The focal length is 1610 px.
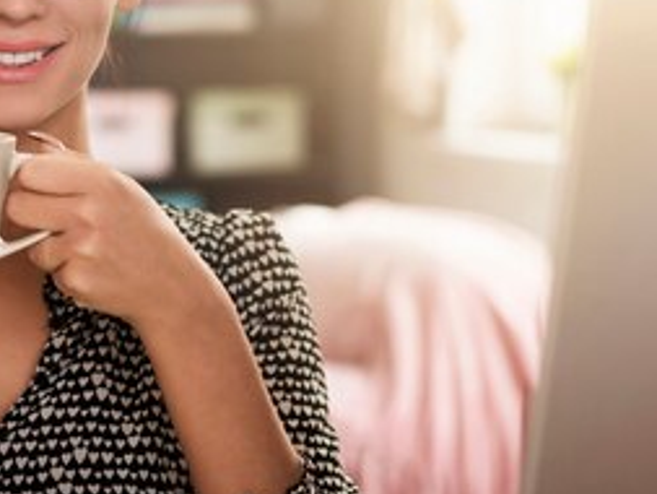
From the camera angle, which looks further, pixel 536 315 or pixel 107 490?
pixel 536 315

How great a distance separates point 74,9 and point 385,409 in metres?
1.50

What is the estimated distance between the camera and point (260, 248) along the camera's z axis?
1.26m

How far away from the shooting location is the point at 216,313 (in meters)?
1.01

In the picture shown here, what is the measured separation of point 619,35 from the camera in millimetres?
601

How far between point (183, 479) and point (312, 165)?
10.3 feet

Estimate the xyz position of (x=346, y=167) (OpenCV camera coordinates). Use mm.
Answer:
(48, -213, 4338)

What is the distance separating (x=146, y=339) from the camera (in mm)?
997

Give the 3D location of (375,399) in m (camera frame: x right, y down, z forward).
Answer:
(0.07, 0.24, 2.57)

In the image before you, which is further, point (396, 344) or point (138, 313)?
point (396, 344)

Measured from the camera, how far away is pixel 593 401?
62 centimetres

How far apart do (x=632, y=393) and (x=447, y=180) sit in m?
3.10

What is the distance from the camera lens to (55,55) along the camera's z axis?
111cm

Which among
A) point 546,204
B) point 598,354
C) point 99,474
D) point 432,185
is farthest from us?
point 432,185

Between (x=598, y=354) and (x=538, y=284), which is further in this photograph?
(x=538, y=284)

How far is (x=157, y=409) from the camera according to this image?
1.21 meters

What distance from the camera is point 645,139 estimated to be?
2.06 ft

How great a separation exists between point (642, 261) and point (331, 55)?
3.75 meters

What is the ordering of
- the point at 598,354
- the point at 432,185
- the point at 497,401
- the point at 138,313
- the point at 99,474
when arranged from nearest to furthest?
the point at 598,354, the point at 138,313, the point at 99,474, the point at 497,401, the point at 432,185

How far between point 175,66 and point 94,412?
3.20 meters

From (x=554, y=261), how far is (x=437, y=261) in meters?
2.11

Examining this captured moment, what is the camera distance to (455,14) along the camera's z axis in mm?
3632

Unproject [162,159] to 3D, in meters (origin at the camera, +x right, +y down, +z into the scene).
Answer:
(-0.43, -0.23, 4.15)
